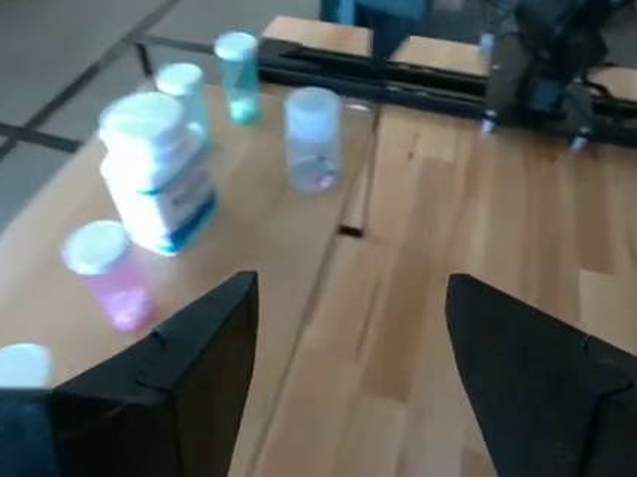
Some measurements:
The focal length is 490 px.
**After a 4 cm push forward along its pointing axis, is the end effector still shy of the pink bottle seen at <97, 251>?
a: No
b: Yes**
b: Yes

**Tell me the sideways offset of the pink bottle seen at <97, 251> relative to the end effector.
a: right: 10.7 cm
b: left: 10.7 cm**
b: left: 10.7 cm

